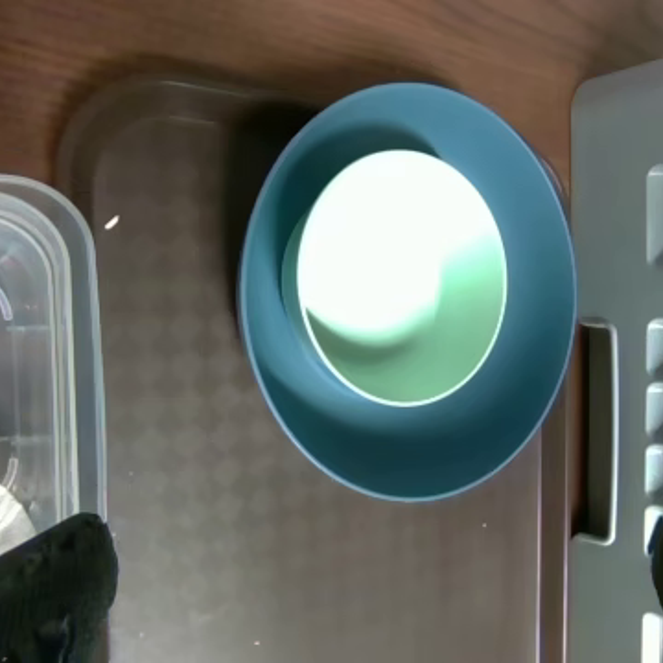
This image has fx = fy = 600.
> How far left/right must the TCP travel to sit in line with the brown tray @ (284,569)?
Measured sideways from the fingers, the position of the brown tray is 4.9cm to the left.
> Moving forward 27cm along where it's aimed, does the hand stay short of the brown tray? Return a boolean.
false
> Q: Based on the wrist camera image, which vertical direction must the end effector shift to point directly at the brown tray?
Going by the hand-eye camera, the hand must shift toward the brown tray down.
